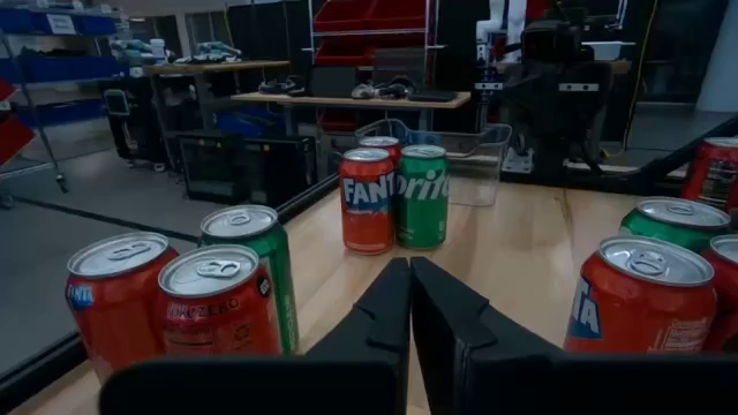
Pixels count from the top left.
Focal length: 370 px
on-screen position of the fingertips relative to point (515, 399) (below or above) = above
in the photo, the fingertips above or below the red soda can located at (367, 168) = below
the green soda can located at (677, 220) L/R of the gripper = right
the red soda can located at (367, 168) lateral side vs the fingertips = left
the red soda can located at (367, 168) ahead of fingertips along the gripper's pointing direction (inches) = 12.2
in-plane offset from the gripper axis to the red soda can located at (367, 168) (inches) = left by 0.6 and down by 1.7
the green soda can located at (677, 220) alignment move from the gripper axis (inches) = right by 7.8 and down by 1.5
